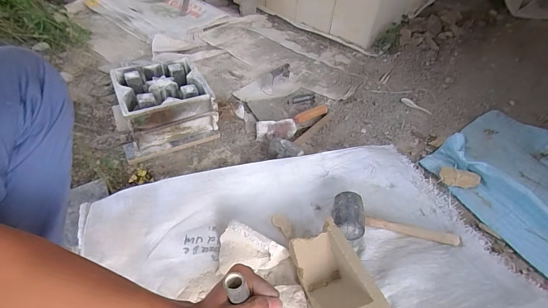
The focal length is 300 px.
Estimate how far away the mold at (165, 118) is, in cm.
84.2
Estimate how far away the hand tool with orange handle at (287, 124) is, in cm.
91.3
